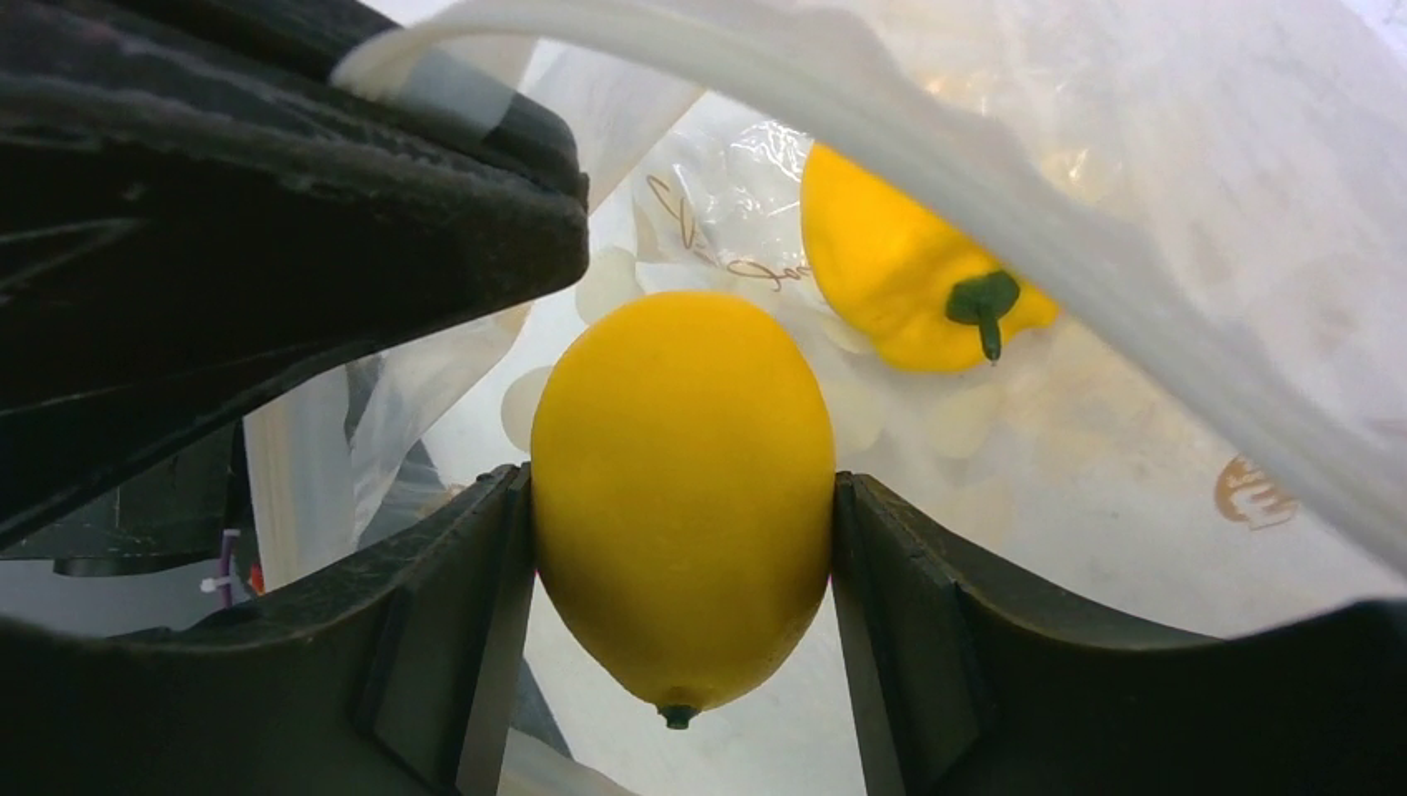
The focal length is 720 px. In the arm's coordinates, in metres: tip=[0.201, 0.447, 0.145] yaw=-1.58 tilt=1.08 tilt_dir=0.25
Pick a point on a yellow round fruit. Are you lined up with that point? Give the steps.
Yellow round fruit: pixel (681, 423)
Going straight down, the gripper lands at: (683, 485)
Gap right in the image ≈ 0.012 m
Gap up in the image ≈ 0.009 m
Image right, in the arm's axes = (cos(yaw), sin(yaw)) = (cos(-1.58), sin(-1.58)) = (-0.009, -1.000)
Image up, in the arm's axes = (-sin(yaw), cos(yaw)) = (1.000, -0.009)
Move = gap right × image right + gap up × image up = 0.012 × (-0.009, -1.000) + 0.009 × (1.000, -0.009) = (0.009, -0.012) m
New position = tip + move = (0.201, 0.447) + (0.009, -0.012) = (0.210, 0.435) m
Distance to move = √(0.009² + (-0.012)²) = 0.015 m
Lined up (within 0.02 m)? 0.015 < 0.02, so yes
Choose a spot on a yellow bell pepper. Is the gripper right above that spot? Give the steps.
Yellow bell pepper: pixel (921, 291)
Going straight down, the gripper lands at: (683, 485)
Gap right in the image ≈ 0.041 m
Gap up in the image ≈ 0.053 m
Image right, in the arm's axes = (cos(yaw), sin(yaw)) = (cos(-1.58), sin(-1.58)) = (-0.009, -1.000)
Image up, in the arm's axes = (-sin(yaw), cos(yaw)) = (1.000, -0.009)
Move = gap right × image right + gap up × image up = 0.041 × (-0.009, -1.000) + 0.053 × (1.000, -0.009) = (0.053, -0.041) m
New position = tip + move = (0.201, 0.447) + (0.053, -0.041) = (0.254, 0.406) m
Distance to move = √(0.053² + (-0.041)²) = 0.067 m
Lined up (within 0.02 m)? 0.067 ≥ 0.02, so no
